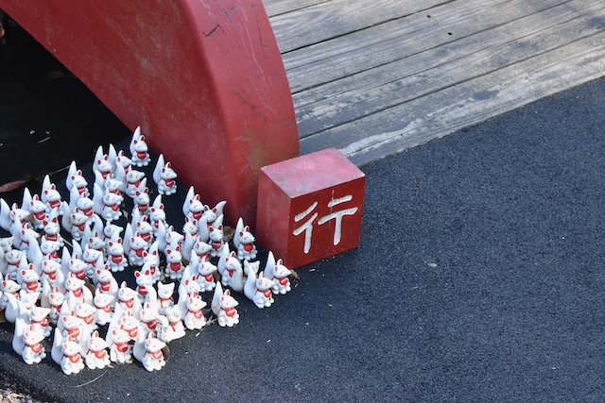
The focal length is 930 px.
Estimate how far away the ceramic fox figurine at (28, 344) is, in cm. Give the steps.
Opposite edges: (24, 319), (24, 362)
Physical span ≈ 16.4 cm
Span in the image = 362 − 319 = 43 px
Distance from the camera = focal length × physical span ÷ span in the image = 930 × 16.4 ÷ 43 = 354.7 cm
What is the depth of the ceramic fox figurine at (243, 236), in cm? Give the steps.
Opposite edges: (239, 218), (252, 259)
Physical span ≈ 19.4 cm
Span in the image = √((252 − 239)² + (259 − 218)²) = 43 px
Distance from the camera = focal length × physical span ÷ span in the image = 930 × 19.4 ÷ 43 = 419.6 cm
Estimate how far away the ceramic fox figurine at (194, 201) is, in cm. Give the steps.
Opposite edges: (192, 186), (192, 220)
Physical span ≈ 15.6 cm
Span in the image = 220 − 186 = 34 px
Distance from the camera = focal length × physical span ÷ span in the image = 930 × 15.6 ÷ 34 = 426.7 cm
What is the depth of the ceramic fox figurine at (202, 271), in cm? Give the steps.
Opposite edges: (192, 250), (214, 288)
Physical span ≈ 18.6 cm
Span in the image = √((214 − 192)² + (288 − 250)²) = 44 px
Distance from the camera = focal length × physical span ÷ span in the image = 930 × 18.6 ÷ 44 = 393.1 cm
